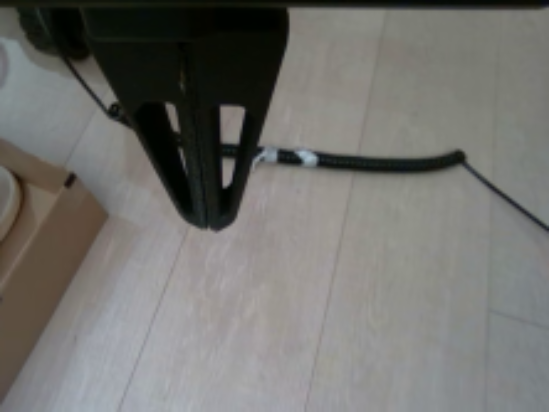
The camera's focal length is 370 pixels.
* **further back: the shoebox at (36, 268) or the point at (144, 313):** the point at (144, 313)
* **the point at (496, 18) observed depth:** 0.718 m
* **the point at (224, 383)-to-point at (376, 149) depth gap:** 0.145 m
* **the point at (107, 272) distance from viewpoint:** 0.467 m
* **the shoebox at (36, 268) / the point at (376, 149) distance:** 0.485 m
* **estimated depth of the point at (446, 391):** 0.466 m
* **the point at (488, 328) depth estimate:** 0.501 m
